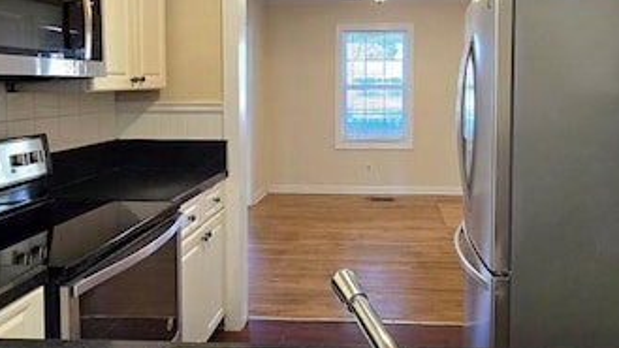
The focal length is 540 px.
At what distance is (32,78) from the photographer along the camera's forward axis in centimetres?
184

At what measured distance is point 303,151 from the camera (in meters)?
6.63

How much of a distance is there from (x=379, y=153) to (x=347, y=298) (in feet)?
19.3

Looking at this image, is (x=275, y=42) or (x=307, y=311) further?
(x=275, y=42)

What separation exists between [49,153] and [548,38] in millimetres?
1932

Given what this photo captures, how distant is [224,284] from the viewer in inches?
116

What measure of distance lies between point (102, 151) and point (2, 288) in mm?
1662

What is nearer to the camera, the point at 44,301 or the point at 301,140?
the point at 44,301

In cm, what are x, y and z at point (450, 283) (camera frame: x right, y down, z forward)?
(95, 71, 358)

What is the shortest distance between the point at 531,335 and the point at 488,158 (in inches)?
22.6

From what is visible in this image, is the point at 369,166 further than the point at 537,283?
Yes

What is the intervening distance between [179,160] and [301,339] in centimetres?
113

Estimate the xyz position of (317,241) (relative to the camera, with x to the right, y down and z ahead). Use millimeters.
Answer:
(85, 553, 4639)

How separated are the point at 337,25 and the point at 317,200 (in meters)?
2.09

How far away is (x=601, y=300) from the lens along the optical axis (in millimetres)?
1655

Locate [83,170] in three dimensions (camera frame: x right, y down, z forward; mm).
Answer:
(-1038, -32, 2654)

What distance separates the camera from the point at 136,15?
247cm

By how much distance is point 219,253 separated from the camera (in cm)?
285

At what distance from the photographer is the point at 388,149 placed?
650 centimetres

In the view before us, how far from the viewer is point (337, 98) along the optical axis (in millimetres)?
6468

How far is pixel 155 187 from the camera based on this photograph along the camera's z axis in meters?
2.42

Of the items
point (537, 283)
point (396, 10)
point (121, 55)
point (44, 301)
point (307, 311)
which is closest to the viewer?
point (44, 301)

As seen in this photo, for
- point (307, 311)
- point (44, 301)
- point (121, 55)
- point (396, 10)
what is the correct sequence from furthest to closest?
point (396, 10)
point (307, 311)
point (121, 55)
point (44, 301)
